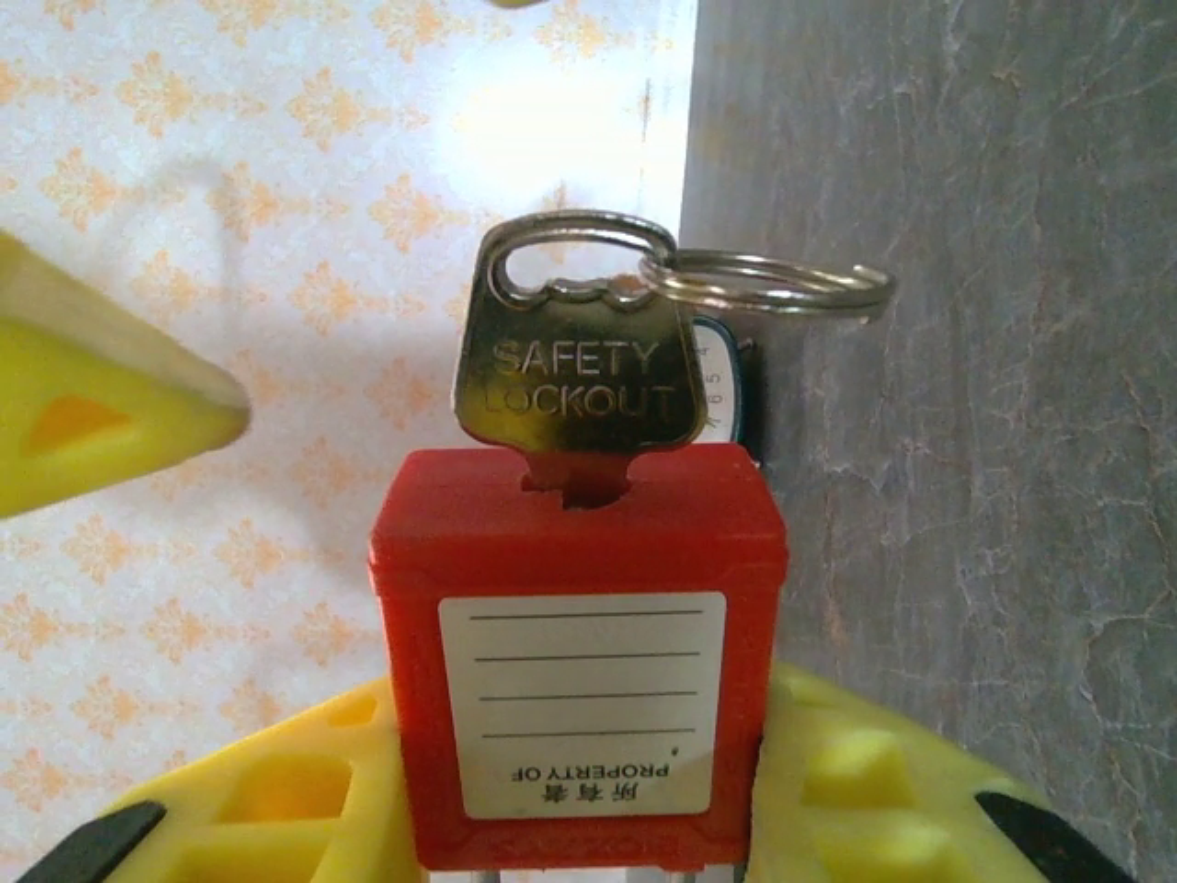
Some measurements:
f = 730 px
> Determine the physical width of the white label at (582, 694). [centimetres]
That'd be about 2.6 cm.
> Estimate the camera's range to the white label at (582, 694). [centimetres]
Somewhere near 7.0 cm.
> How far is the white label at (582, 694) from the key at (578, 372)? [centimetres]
roughly 3.1 cm
